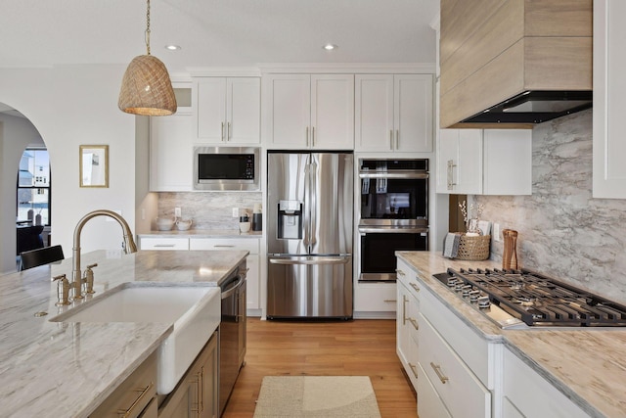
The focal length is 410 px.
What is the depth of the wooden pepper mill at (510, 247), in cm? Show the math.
Edges: (510, 228), (510, 270)
Physical span ≈ 24.2 cm
Span in the image = 270 − 228 = 42 px
Distance from the camera = focal length × physical span / span in the image = 410 × 24.2 / 42 = 236.2 cm
